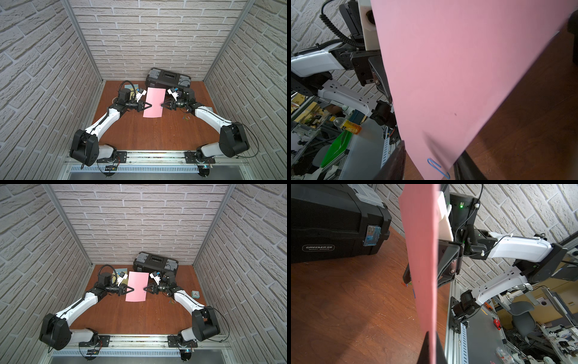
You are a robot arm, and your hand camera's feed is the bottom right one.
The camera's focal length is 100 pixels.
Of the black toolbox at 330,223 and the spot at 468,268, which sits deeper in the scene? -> spot at 468,268
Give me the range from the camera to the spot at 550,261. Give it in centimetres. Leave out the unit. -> 30.0
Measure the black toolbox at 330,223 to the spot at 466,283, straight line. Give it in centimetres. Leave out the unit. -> 77.1
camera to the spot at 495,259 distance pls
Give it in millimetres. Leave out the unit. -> 661
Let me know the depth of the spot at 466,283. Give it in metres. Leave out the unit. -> 0.791
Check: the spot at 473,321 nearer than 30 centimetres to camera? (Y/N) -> N.
